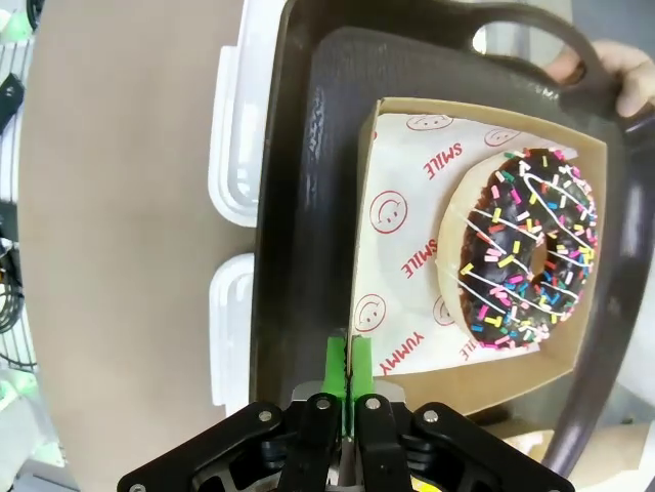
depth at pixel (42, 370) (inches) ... 15
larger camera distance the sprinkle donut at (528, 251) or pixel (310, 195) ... pixel (310, 195)
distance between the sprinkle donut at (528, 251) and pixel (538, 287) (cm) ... 2
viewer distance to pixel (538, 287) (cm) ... 15
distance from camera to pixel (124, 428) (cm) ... 42
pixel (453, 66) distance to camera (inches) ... 7
